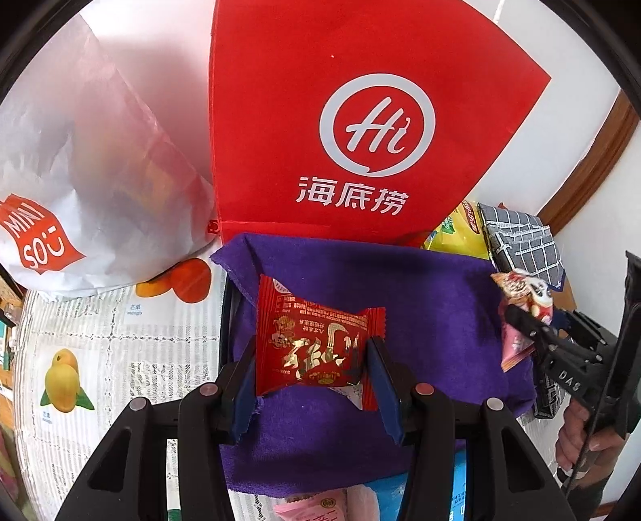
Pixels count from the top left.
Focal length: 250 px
Need depth of point (363, 300) from the camera. 24.2 cm.
Of point (262, 165) and point (391, 93), which lies nearer to the camera? Point (391, 93).
which one closer to camera, point (182, 233) or point (447, 105)? Point (447, 105).
the depth at point (292, 133)? 14.8 cm.
distance from camera to point (479, 339)? 24.4 cm.
How far is point (447, 105) located from point (363, 300)? 19.1 cm.
Length of the straight line joining point (262, 165) and point (479, 339)? 29.5 cm.
